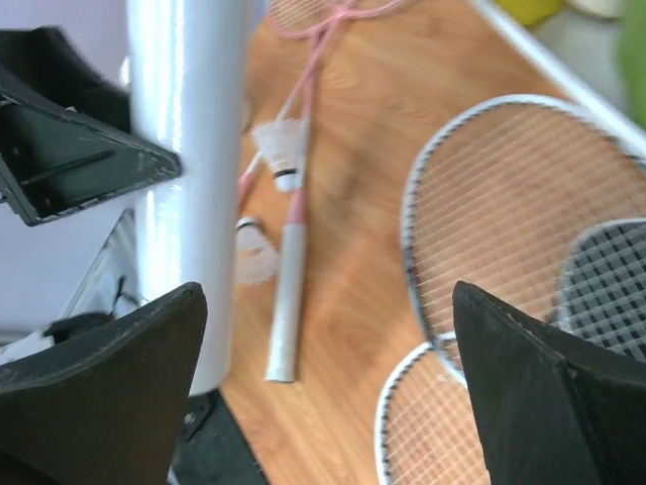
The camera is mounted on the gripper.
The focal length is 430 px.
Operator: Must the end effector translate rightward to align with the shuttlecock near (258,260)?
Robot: No.
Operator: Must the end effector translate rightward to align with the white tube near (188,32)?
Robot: No.
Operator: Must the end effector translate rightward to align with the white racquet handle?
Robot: No.
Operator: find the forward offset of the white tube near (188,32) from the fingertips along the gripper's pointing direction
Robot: ~14.2 cm.
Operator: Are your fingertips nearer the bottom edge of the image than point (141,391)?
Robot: No.
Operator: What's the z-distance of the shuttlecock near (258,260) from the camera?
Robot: ~50.4 cm.
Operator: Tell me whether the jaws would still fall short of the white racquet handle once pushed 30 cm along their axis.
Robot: No.
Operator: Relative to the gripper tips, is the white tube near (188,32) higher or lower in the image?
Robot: Higher.
